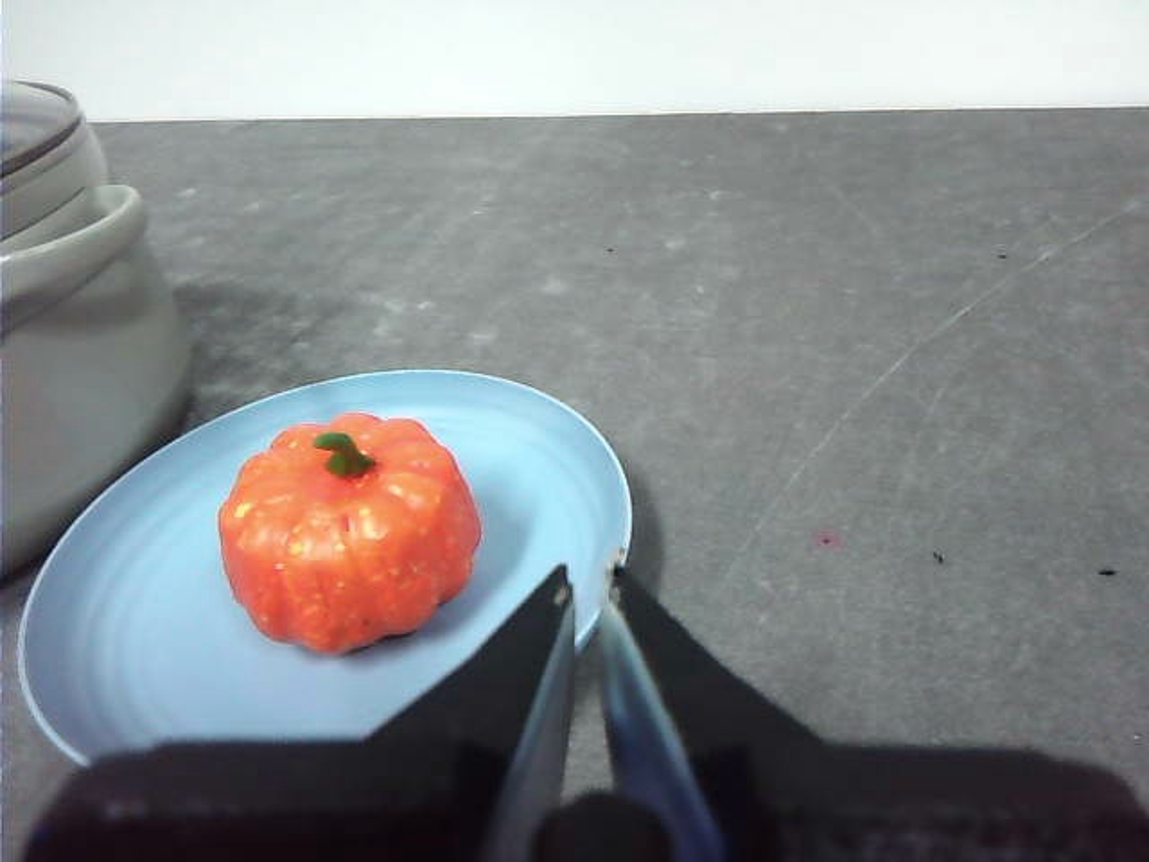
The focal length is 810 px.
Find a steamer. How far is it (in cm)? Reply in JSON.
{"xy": [74, 342], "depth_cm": 28.2}
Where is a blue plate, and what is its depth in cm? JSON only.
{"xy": [124, 591], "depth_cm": 28.6}
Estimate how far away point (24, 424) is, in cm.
27.4
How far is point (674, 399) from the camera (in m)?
0.369
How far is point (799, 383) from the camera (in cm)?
37.0
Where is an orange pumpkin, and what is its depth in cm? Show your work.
Pixel: (349, 530)
Edge pixels: (224, 569), (469, 492)
Size in the image = sqrt((469 - 224)^2 + (569 - 492)^2) = 257 px
Actual size: about 7.6 cm
Distance from the camera = focal length * actual size / size in the image = 810 * 7.6 / 257 = 24.0 cm
